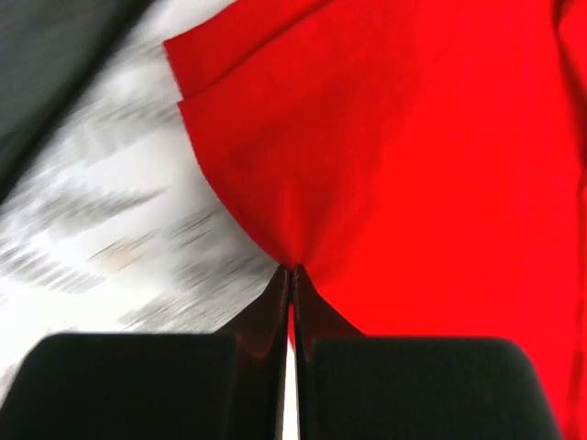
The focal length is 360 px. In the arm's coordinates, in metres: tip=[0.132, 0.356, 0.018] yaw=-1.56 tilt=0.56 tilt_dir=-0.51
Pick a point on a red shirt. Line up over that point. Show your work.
Red shirt: pixel (394, 138)
Where the gripper would land: (289, 269)
Gap right in the image ≈ 0.043 m
Gap up in the image ≈ 0.052 m
Image right, in the arm's axes = (cos(yaw), sin(yaw)) = (cos(-1.56), sin(-1.56)) = (0.011, -1.000)
Image up, in the arm's axes = (-sin(yaw), cos(yaw)) = (1.000, 0.011)
Move = gap right × image right + gap up × image up = 0.043 × (0.011, -1.000) + 0.052 × (1.000, 0.011) = (0.052, -0.042) m
New position = tip + move = (0.132, 0.356) + (0.052, -0.042) = (0.184, 0.314) m
Length of the move = √(0.052² + (-0.042)²) = 0.067 m
Lined up before the move (within 0.02 m)? 0.067 ≥ 0.02, so no
